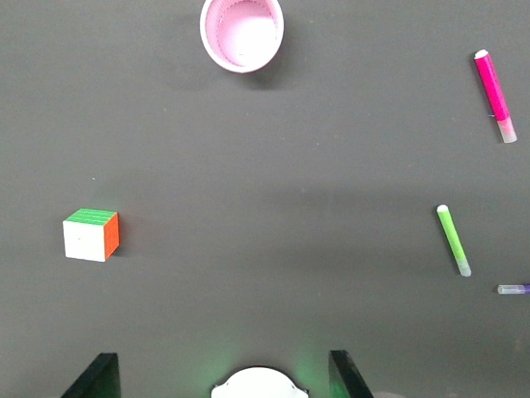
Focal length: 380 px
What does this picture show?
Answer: It shows a grey surface seen from above, with a pink cup, a small block with white, green and orange faces, and a few marker pens on it.
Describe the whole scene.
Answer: A plain grey surface holds a pink cup at the top, a cube with white, green and orange faces on the left, and pink, green and purple marker pens on the right. At the bottom edge are two dark gripper fingers, with a rounded white object between them and a faint green glow around it.
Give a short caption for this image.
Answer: Cup, cube and markers on grey surface
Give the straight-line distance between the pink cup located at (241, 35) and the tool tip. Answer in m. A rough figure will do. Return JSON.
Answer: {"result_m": 0.45}
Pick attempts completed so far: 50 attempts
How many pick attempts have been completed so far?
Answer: 50 attempts
